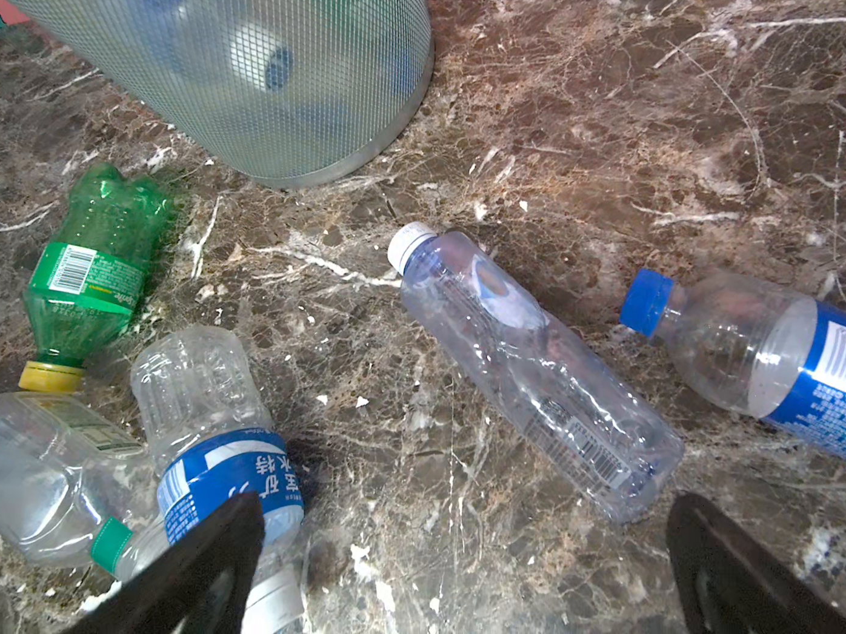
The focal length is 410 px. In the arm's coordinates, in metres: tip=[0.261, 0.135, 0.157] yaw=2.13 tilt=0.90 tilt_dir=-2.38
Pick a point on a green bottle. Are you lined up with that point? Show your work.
Green bottle: at (86, 279)
Where the gripper would land if lowered straight down: (524, 490)
Offset right in the picture ≈ -0.293 m
Offset up in the picture ≈ 0.127 m
Picture right, in the arm's axes = (cos(yaw), sin(yaw)) = (cos(2.13), sin(2.13)) = (-0.531, 0.848)
Picture up, in the arm's axes = (-sin(yaw), cos(yaw)) = (-0.848, -0.531)
Move = offset right × picture right + offset up × picture up = -0.293 × (-0.531, 0.848) + 0.127 × (-0.848, -0.531) = (0.048, -0.316) m
New position = tip + move = (0.261, 0.135) + (0.048, -0.316) = (0.309, -0.181) m
Length of the move = √(0.048² + (-0.316)²) = 0.320 m
Lined up (within 0.02 m)? 0.320 ≥ 0.02, so no
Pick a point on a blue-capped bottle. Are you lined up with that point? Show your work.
Blue-capped bottle: at (817, 366)
Where the gripper would land if lowered straight down: (524, 490)
Offset right in the picture ≈ 0.126 m
Offset up in the picture ≈ 0.044 m
Picture right, in the arm's axes = (cos(yaw), sin(yaw)) = (cos(2.13), sin(2.13)) = (-0.531, 0.848)
Picture up, in the arm's axes = (-sin(yaw), cos(yaw)) = (-0.848, -0.531)
Move = offset right × picture right + offset up × picture up = 0.126 × (-0.531, 0.848) + 0.044 × (-0.848, -0.531) = (-0.104, 0.083) m
New position = tip + move = (0.261, 0.135) + (-0.104, 0.083) = (0.157, 0.218) m
Length of the move = √((-0.104)² + 0.083²) = 0.133 m
Lined up (within 0.02 m)? 0.133 ≥ 0.02, so no
